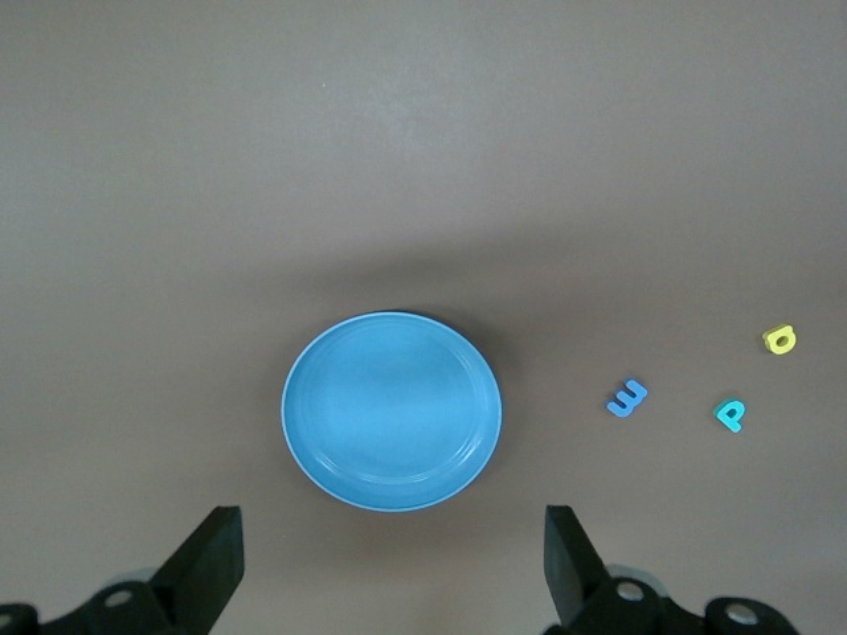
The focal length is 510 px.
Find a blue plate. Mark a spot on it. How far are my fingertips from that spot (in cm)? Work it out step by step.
Where the fingertips would meet: pixel (395, 517), depth ≈ 16.4 cm
Blue plate: pixel (392, 410), depth ≈ 48.1 cm
Ahead = object depth − fingertip depth = 48.1 − 16.4 = 31.7 cm
Right of the fingertips ≈ -2.3 cm
Down from the fingertips ≈ 2.0 cm
Straight-line distance = √(ahead² + right² + down²) = √(31.7² + (-2.3)² + 2.0²) = 31.8 cm
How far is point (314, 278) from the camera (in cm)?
45.1
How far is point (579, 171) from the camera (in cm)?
43.1
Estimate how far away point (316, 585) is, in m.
0.539
